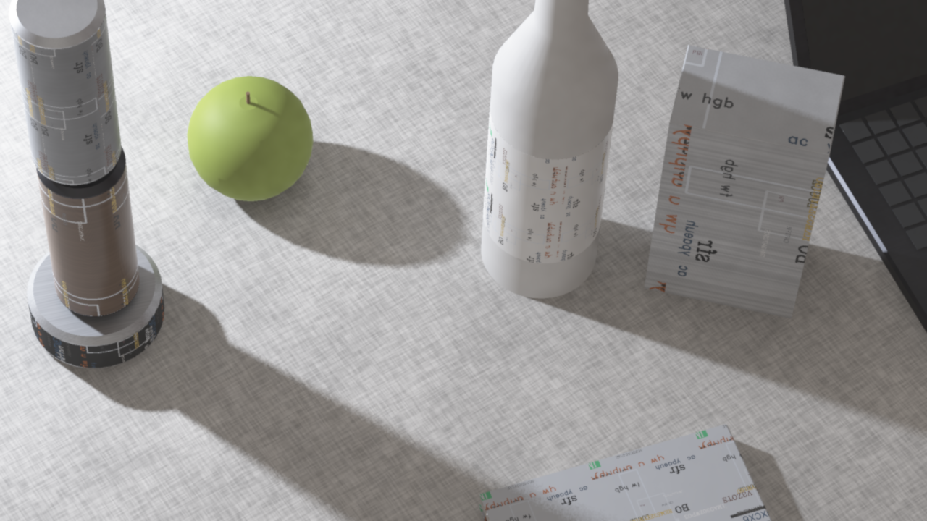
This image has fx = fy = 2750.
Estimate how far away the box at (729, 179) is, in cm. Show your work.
Actual size ≈ 9.7 cm
Endpoints: (662, 166), (819, 197)
Apparent size = √((819 - 662)² + (197 - 166)²) = 160 px
Distance = focal length × actual size / apparent size = 2750 × 9.7 / 160 = 166.7 cm
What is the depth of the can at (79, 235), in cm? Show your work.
Actual size ≈ 5.2 cm
Endpoints: (48, 241), (133, 227)
Apparent size = √((133 - 48)² + (241 - 227)²) = 86 px
Distance = focal length × actual size / apparent size = 2750 × 5.2 / 86 = 166.3 cm
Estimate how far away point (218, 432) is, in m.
1.717
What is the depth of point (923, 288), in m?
1.783
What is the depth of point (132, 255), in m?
1.695
